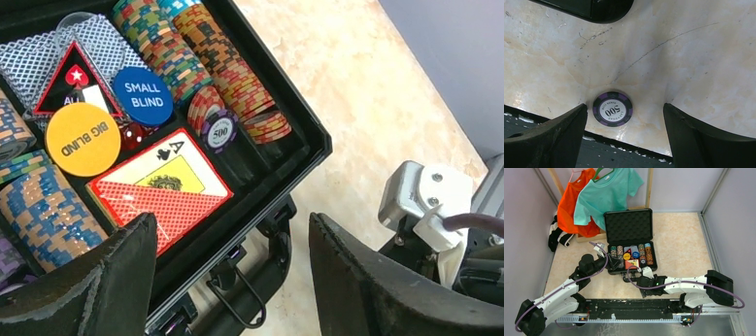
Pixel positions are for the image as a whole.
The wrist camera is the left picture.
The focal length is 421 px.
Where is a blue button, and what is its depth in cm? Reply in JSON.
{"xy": [142, 95], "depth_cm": 30.8}
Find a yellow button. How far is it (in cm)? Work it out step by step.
Pixel: (83, 139)
Opposite edges: (56, 112), (109, 166)
Apparent span = sqrt((109 - 56)^2 + (166 - 112)^2) = 76 px
Real span: about 4.7 cm
Distance = focal length * real span / apparent span = 421 * 4.7 / 76 = 26.0 cm
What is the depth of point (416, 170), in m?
0.258
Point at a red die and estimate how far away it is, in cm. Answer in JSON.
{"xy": [131, 134], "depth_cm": 29.6}
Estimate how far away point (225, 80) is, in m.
0.354
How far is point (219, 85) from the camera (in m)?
0.357
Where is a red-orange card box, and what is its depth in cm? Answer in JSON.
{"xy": [160, 188], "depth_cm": 29.2}
